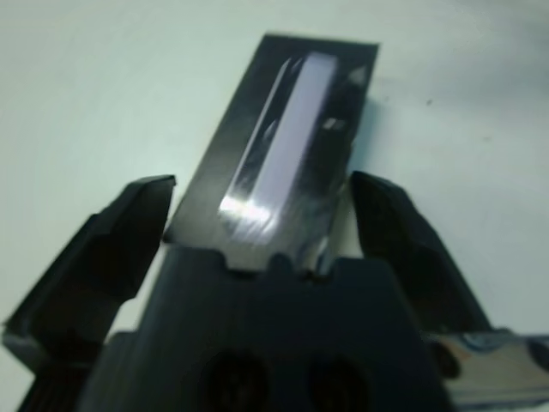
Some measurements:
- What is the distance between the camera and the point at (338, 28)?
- ~6 in
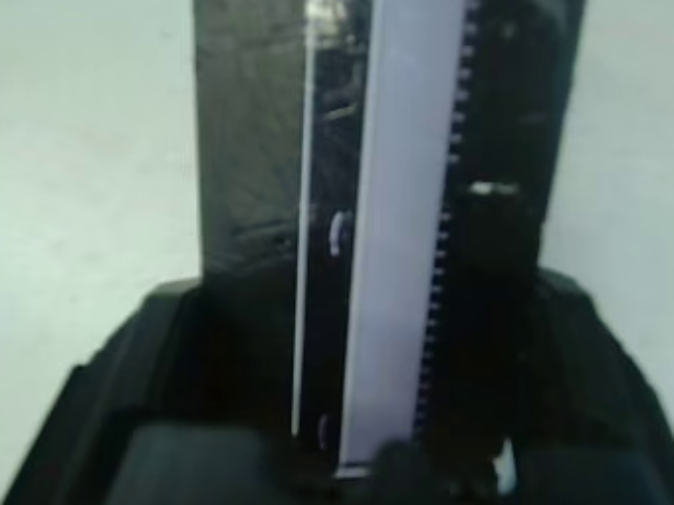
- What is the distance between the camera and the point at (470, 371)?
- ~4 in
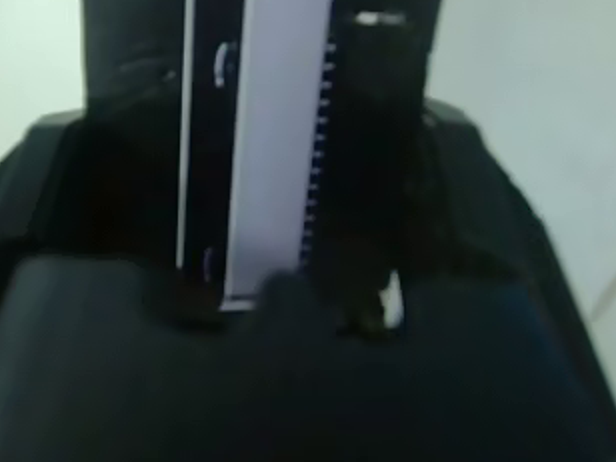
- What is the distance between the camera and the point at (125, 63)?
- ~3 in
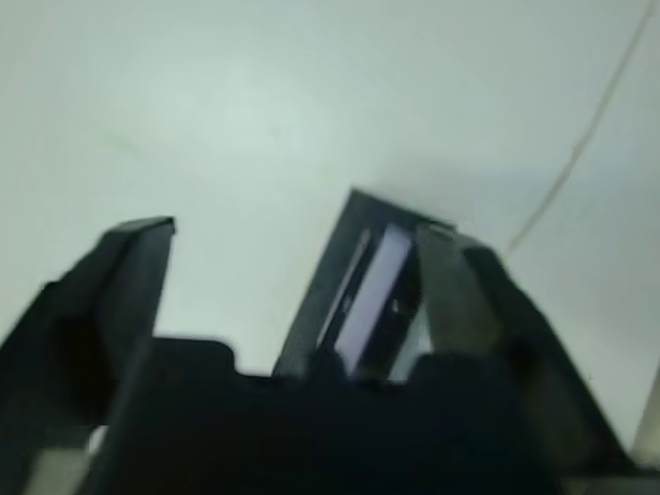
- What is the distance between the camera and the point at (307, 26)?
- ~10 in
